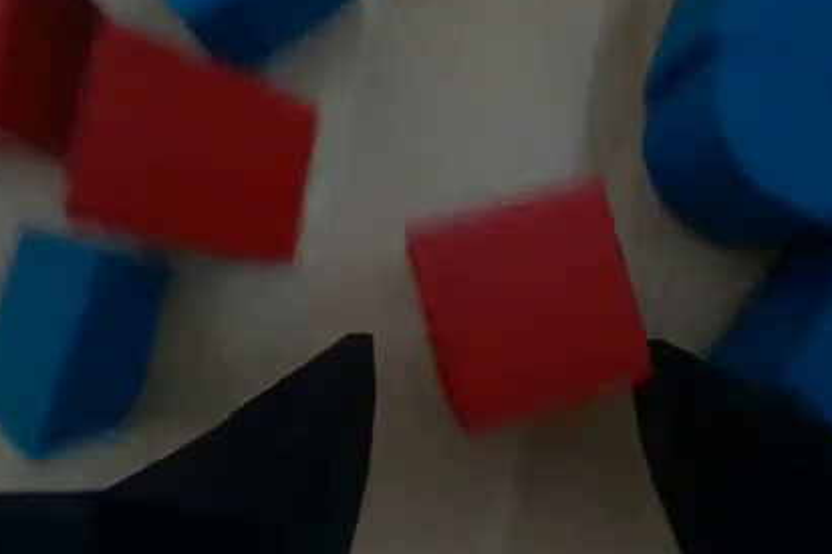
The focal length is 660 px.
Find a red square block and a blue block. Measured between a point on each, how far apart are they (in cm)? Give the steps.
Red square block: at (538, 339), depth ≈ 9.1 cm
Blue block: at (59, 375), depth ≈ 9.3 cm
Difference in the image plane ≈ 6.8 cm
Depth difference = 9.3 - 9.1 = 0.2 cm
Straight-line distance = sqrt(difference in the image plane^2 + depth difference^2) = sqrt(6.8^2 + 0.2^2) = 6.8 cm
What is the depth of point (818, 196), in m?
0.098
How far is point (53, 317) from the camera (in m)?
0.095
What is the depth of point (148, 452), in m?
0.115
